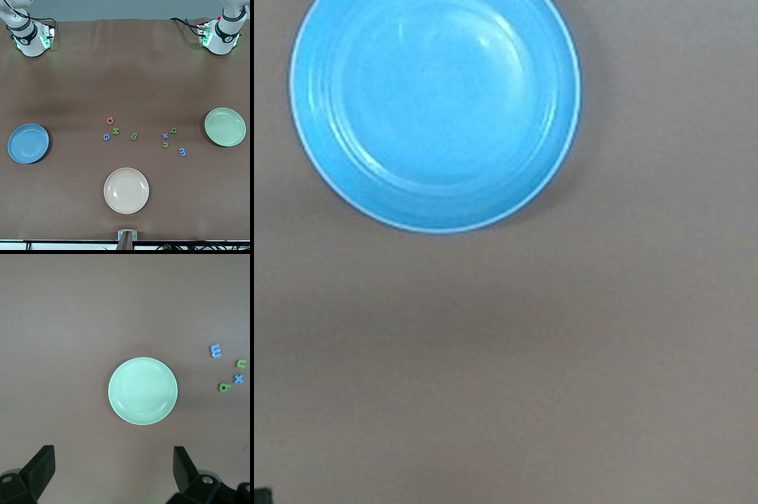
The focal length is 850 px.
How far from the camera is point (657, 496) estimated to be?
65.7cm

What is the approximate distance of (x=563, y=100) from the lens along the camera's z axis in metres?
0.580

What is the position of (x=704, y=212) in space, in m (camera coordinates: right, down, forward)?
(0.143, -0.029, 0.602)

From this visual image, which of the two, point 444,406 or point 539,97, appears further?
point 444,406

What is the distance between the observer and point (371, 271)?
0.640 meters

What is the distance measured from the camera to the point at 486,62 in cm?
59.0

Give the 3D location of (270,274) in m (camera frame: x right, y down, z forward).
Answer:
(-0.172, 0.015, 0.650)

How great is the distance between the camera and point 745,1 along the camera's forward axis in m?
0.565

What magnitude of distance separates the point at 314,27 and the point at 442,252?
18.0 cm

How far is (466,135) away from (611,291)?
0.154 metres

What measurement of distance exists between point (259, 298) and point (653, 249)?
0.965ft

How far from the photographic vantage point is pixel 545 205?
61.4cm

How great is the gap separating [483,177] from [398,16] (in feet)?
0.415

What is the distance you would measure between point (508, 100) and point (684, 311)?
0.200 m

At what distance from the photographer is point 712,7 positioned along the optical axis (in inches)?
22.38

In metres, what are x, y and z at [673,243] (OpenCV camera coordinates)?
(0.121, -0.007, 0.610)

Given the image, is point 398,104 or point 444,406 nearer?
point 398,104

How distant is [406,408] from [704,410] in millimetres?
224

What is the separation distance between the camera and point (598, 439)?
65.2 cm

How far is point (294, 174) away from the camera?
63.0 cm
